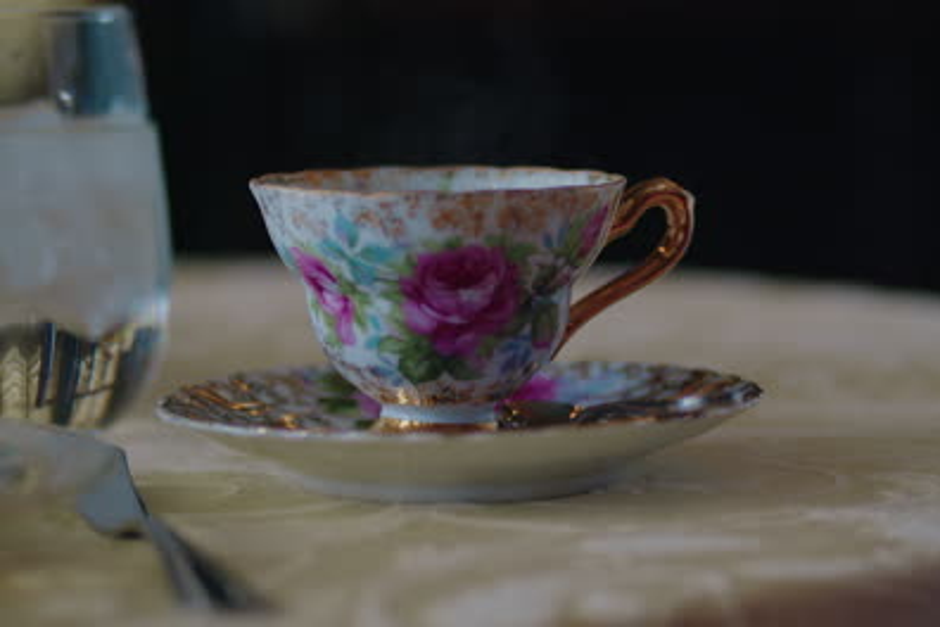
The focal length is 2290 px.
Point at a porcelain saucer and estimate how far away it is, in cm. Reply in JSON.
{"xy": [478, 461], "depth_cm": 51.1}
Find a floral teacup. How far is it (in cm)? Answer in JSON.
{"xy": [456, 271], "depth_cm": 54.5}
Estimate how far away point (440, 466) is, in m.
0.513
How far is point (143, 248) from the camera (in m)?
0.640
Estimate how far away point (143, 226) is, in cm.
64.1
